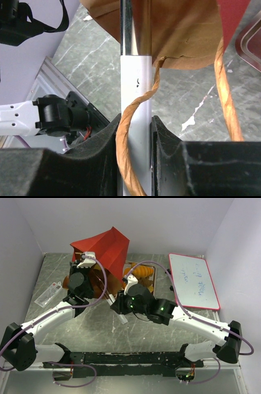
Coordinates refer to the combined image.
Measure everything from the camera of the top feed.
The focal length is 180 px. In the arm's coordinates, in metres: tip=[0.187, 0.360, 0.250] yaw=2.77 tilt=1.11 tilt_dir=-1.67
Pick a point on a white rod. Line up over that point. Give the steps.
White rod: pixel (135, 81)
Going straight down, the gripper lands at: (200, 124)
Error right in the image ≈ 0.017 m (as if seen from straight overhead; perspective puts the point's pixel left of the landing spot)
Error up in the image ≈ 0.023 m
Image right, in the arm's axes = (cos(yaw), sin(yaw)) = (cos(2.77), sin(2.77)) = (-0.932, 0.363)
Image up, in the arm's axes = (-sin(yaw), cos(yaw)) = (-0.363, -0.932)
Move = error right × image right + error up × image up = 0.017 × (-0.932, 0.363) + 0.023 × (-0.363, -0.932) = (-0.024, -0.015) m
Goal = tip + move = (0.187, 0.360) + (-0.024, -0.015) = (0.163, 0.345) m
Length of the move = √((-0.024)² + (-0.015)²) = 0.028 m
Lined up before the move (within 0.02 m)? 0.028 ≥ 0.02, so no
